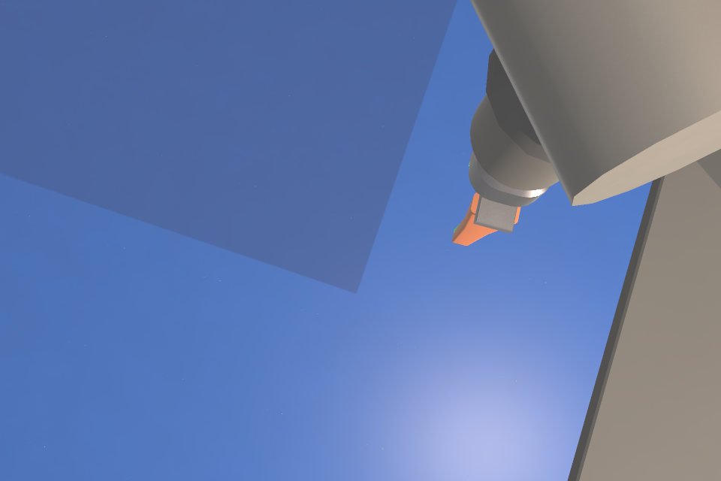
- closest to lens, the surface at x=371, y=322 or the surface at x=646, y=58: surface at x=646, y=58
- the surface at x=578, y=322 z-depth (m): 1.33
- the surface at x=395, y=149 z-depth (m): 1.38
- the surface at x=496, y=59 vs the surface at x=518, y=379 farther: surface at x=518, y=379
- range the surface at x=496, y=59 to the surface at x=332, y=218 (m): 0.97
